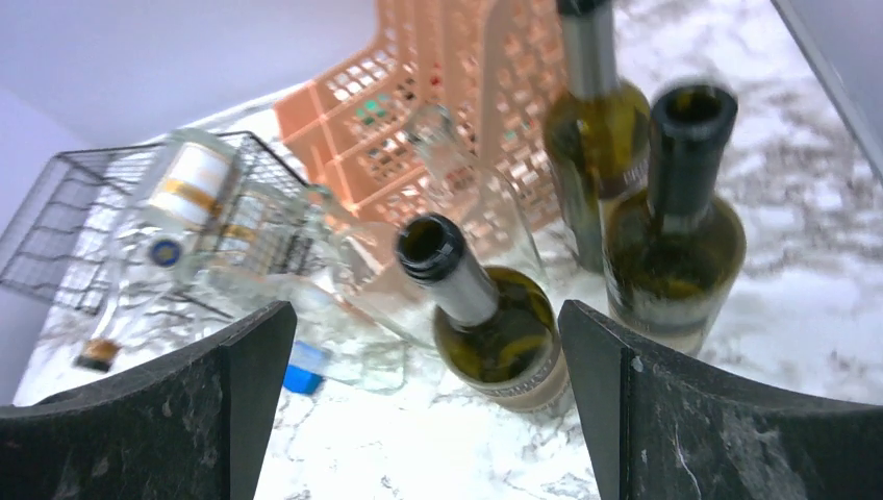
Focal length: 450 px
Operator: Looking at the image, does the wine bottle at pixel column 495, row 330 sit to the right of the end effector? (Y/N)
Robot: Y
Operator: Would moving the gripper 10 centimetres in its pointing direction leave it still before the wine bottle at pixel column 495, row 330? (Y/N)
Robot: N
